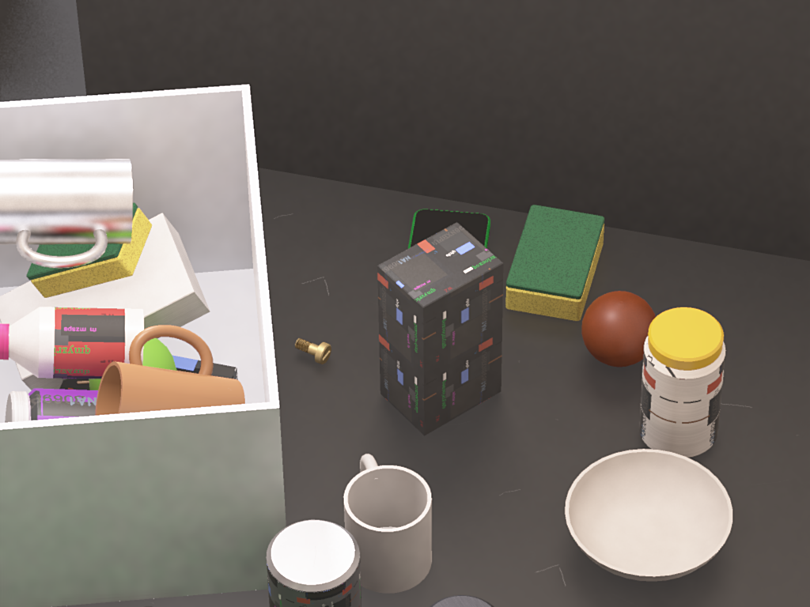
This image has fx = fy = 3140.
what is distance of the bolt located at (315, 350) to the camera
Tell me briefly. Estimated at 9.1 feet.
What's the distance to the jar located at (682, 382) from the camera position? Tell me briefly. Its depth is about 8.6 feet.
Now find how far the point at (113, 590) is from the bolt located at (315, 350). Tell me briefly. I get 1.0 feet.
